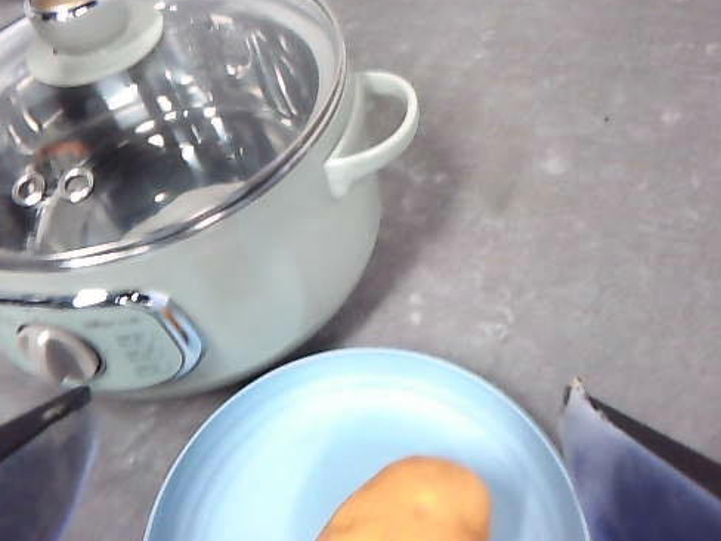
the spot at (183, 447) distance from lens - 14.3 inches
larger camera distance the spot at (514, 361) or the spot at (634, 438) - the spot at (514, 361)
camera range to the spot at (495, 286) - 15.9 inches
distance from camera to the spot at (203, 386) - 13.8 inches
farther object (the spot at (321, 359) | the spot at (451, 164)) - the spot at (451, 164)
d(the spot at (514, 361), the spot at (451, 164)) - 6.4 inches
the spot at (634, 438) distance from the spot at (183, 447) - 11.8 inches
